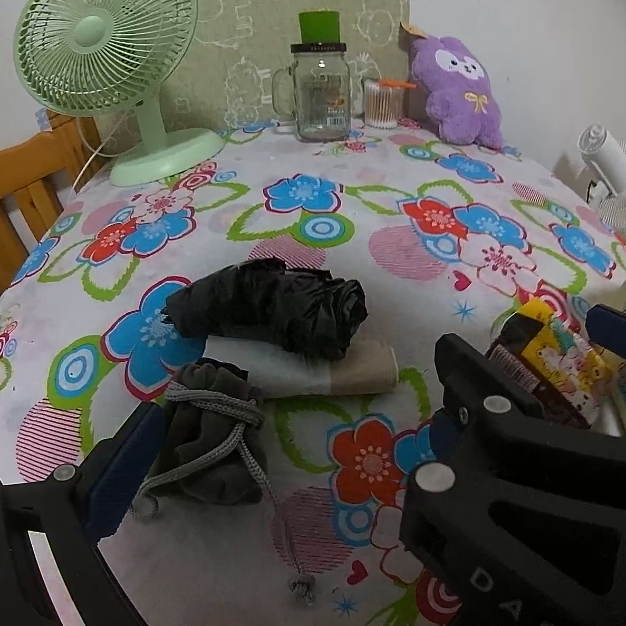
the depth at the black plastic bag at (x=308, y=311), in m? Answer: 0.14 metres.
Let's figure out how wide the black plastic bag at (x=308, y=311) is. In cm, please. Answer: 4 centimetres.
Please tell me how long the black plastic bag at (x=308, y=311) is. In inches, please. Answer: 4 inches.
